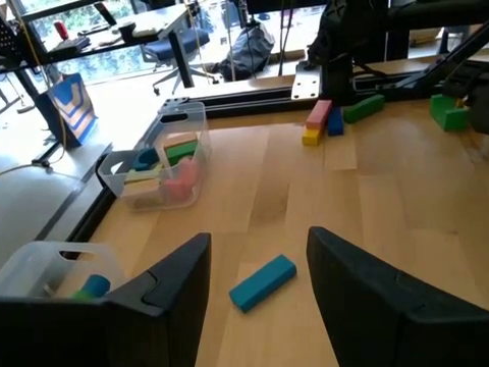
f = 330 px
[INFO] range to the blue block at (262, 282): 35.2 cm
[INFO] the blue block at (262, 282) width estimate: 3.0 cm
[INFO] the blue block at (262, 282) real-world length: 7.8 cm
